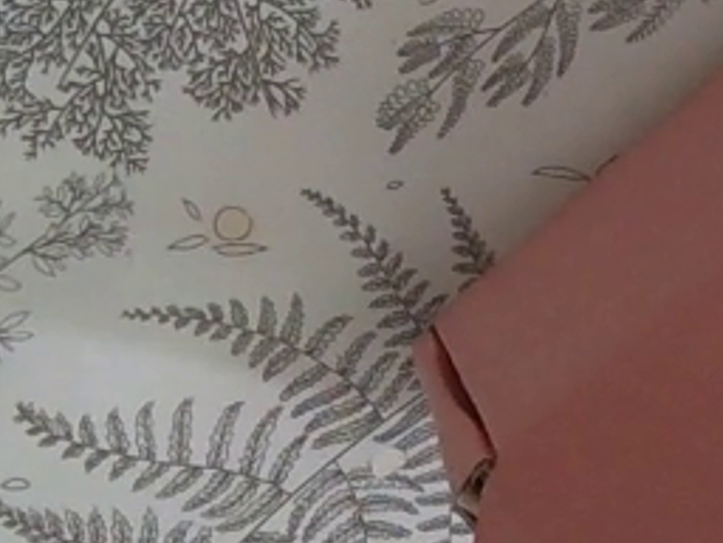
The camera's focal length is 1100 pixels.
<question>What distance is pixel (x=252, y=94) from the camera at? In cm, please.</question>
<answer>22.9 cm</answer>
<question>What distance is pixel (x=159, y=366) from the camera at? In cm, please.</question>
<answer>23.2 cm</answer>
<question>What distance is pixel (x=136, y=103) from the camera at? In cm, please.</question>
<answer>22.9 cm</answer>
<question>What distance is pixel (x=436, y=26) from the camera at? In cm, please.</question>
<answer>22.7 cm</answer>
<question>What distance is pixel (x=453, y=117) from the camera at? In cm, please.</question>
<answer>22.8 cm</answer>
